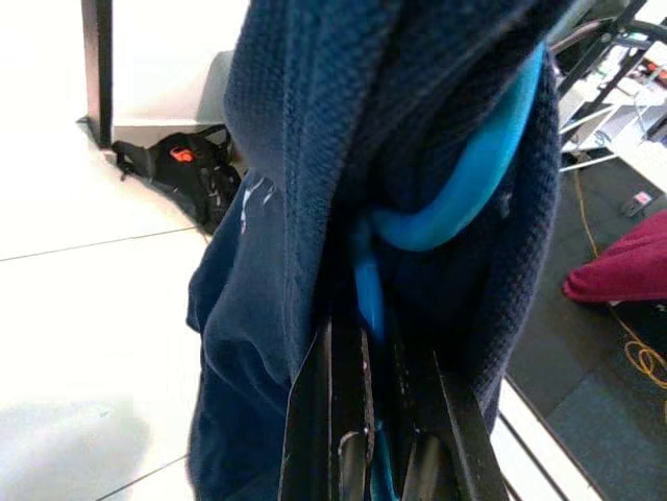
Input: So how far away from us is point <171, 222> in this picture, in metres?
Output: Close to 1.042 metres.
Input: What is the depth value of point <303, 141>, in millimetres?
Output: Its depth is about 64 millimetres.
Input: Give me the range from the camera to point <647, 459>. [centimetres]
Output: I'd say 106.5 centimetres.
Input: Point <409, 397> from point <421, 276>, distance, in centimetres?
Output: They're about 2.3 centimetres apart.
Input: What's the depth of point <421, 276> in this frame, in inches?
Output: Depth: 3.1 inches.
